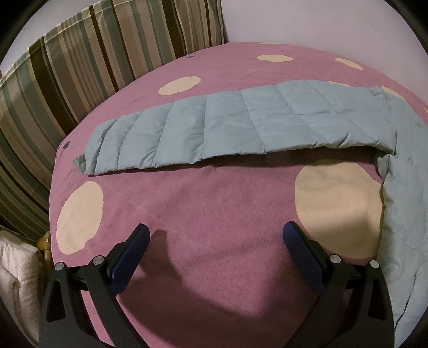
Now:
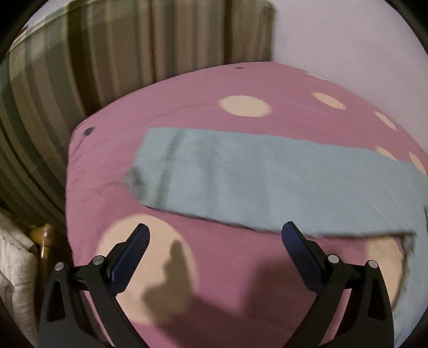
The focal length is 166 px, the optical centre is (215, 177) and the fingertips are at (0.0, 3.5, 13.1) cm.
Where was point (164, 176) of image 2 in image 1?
[97, 151]
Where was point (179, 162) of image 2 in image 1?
[106, 139]
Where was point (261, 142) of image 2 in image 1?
[174, 106]
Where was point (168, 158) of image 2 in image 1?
[101, 139]
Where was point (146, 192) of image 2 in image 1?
[86, 164]
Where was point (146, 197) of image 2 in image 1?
[86, 168]
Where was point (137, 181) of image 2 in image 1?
[82, 161]
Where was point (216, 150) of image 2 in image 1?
[131, 123]
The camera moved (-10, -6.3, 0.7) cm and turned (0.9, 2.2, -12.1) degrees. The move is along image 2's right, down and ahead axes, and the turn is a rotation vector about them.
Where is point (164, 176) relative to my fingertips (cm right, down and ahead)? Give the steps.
In image 1: (97, 151)
Lens distortion: too large to triangulate
Estimated depth ~ 16.2 cm
Right of the camera ~ -5.2 cm
Down from the camera ~ -0.1 cm
Offset = (right, down, depth) - fingertips = (-5.2, -0.1, 16.2) - (0.0, 3.5, 13.1) = (-5.2, -3.6, 3.1) cm
Between the fingers? no
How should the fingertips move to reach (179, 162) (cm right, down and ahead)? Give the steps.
In image 1: (106, 139)
Lens distortion: too large to triangulate
Estimated depth ~ 17.1 cm
Right of the camera = (x - centre x) * depth / focal length = (179 - 215) * 17.1 / 166 = -3.7 cm
Down from the camera = (y - centre y) * depth / focal length = (162 - 177) * 17.1 / 166 = -1.5 cm
Offset = (right, down, depth) - fingertips = (-3.7, -1.5, 17.1) - (0.0, 3.5, 13.1) = (-3.7, -5.0, 4.0) cm
Between the fingers? no
